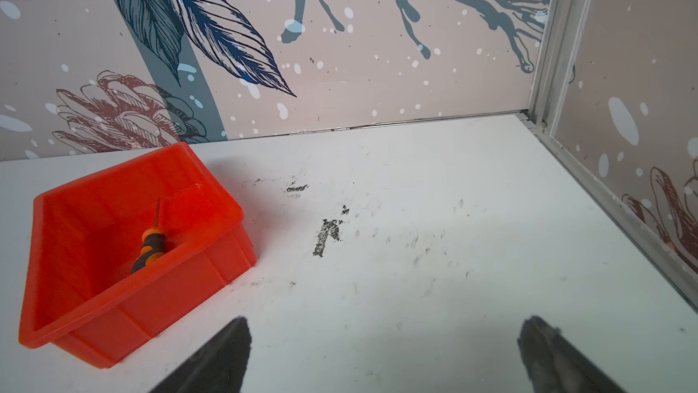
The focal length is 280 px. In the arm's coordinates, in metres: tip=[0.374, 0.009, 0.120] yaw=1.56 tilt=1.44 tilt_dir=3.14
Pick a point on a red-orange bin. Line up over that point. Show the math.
Red-orange bin: pixel (95, 308)
Where the gripper would land: below the image
Error right in the image ≈ -0.179 m
Error up in the image ≈ 0.047 m
Image right, in the arm's axes = (cos(yaw), sin(yaw)) = (cos(1.56), sin(1.56)) = (0.011, 1.000)
Image up, in the arm's axes = (-sin(yaw), cos(yaw)) = (-1.000, 0.011)
Move = error right × image right + error up × image up = -0.179 × (0.011, 1.000) + 0.047 × (-1.000, 0.011) = (-0.049, -0.178) m
New position = tip + move = (0.374, 0.009) + (-0.049, -0.178) = (0.325, -0.169) m
Length of the move = √((-0.049)² + (-0.178)²) = 0.185 m
Lined up before the move (within 0.02 m)? 0.185 ≥ 0.02, so no
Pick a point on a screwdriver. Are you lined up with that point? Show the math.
Screwdriver: pixel (155, 242)
Where the gripper would land: below the image
Error right in the image ≈ -0.219 m
Error up in the image ≈ 0.133 m
Image right, in the arm's axes = (cos(yaw), sin(yaw)) = (cos(1.56), sin(1.56)) = (0.011, 1.000)
Image up, in the arm's axes = (-sin(yaw), cos(yaw)) = (-1.000, 0.011)
Move = error right × image right + error up × image up = -0.219 × (0.011, 1.000) + 0.133 × (-1.000, 0.011) = (-0.135, -0.218) m
New position = tip + move = (0.374, 0.009) + (-0.135, -0.218) = (0.239, -0.209) m
Length of the move = √((-0.135)² + (-0.218)²) = 0.256 m
Lined up (within 0.02 m)? 0.256 ≥ 0.02, so no
